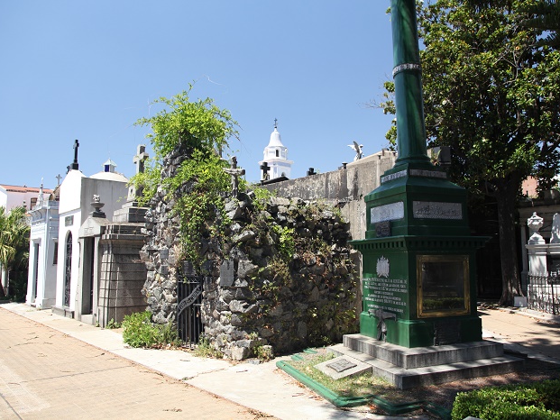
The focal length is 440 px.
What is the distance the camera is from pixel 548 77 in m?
13.6

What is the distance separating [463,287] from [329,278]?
310 centimetres

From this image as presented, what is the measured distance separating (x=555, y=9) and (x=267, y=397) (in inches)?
334

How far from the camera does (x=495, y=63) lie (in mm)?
14213

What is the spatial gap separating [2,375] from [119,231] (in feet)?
19.8

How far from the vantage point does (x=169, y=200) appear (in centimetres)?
1060

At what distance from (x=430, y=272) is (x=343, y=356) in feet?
6.68

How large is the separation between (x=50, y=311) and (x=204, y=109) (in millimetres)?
12782

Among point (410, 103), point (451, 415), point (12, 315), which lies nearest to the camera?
point (451, 415)

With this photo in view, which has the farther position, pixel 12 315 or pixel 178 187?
pixel 12 315

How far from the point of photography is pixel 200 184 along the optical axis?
31.3 feet

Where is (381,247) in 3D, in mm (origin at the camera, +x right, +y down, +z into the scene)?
(1793, 659, 7690)

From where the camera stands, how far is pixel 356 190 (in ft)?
46.4

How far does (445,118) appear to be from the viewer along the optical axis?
1507cm

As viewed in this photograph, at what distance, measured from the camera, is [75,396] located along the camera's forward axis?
6454 millimetres

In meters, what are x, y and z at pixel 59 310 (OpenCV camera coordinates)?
(-8.41, 3.84, 16.73)

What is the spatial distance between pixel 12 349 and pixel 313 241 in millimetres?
7486

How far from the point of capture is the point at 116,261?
514 inches

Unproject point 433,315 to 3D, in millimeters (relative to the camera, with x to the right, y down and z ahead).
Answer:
(2475, 1697, 7051)

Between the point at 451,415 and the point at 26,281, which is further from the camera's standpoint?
the point at 26,281

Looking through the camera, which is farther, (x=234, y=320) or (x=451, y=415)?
(x=234, y=320)

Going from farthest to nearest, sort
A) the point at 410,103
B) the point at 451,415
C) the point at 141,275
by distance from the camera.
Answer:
the point at 141,275 → the point at 410,103 → the point at 451,415

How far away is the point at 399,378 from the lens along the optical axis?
19.9 ft
